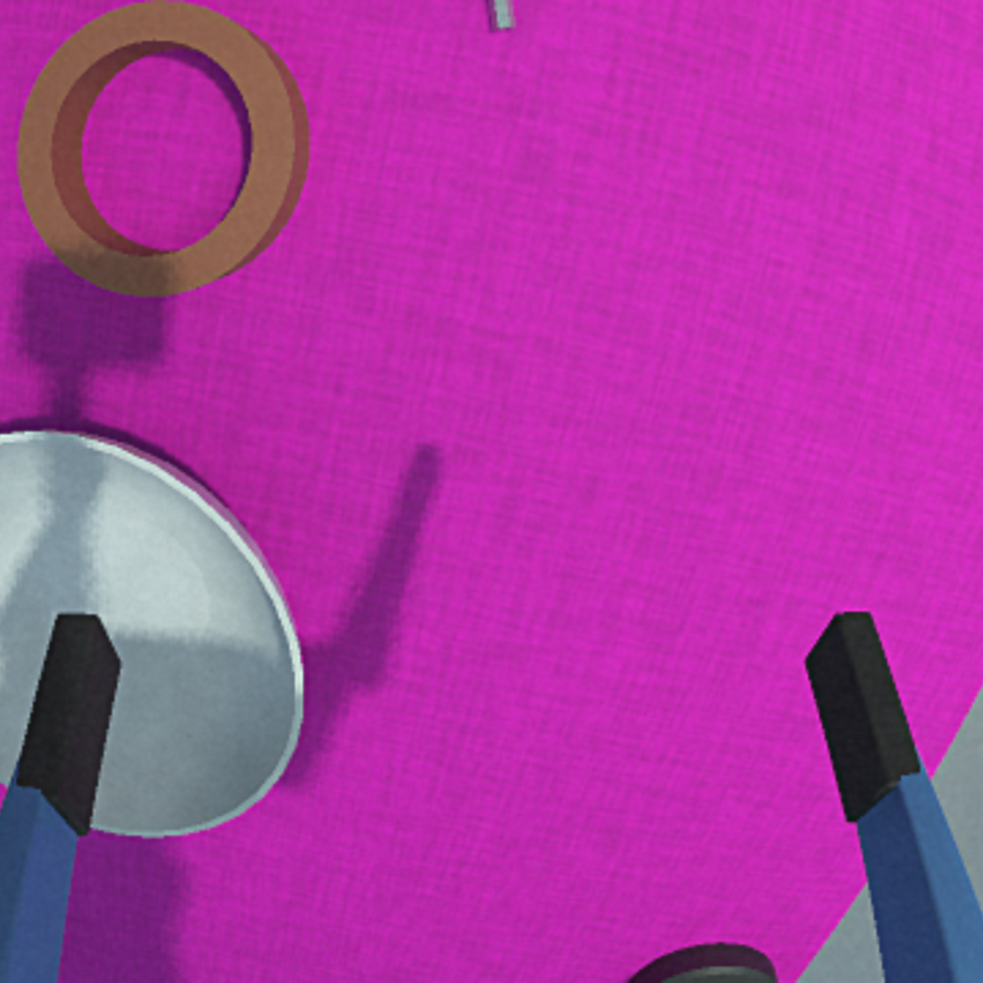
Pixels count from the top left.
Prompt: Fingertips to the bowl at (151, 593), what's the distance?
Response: 10.3 inches

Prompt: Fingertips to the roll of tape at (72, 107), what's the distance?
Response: 10.2 inches

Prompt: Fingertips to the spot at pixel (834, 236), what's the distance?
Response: 9.5 inches

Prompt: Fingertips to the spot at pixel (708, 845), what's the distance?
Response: 12.8 inches

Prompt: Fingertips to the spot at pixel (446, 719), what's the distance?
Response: 10.1 inches

